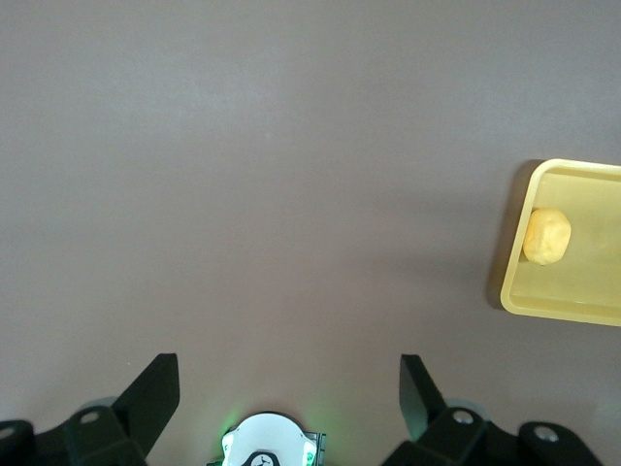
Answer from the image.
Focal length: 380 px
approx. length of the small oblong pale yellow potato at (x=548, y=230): 9cm.
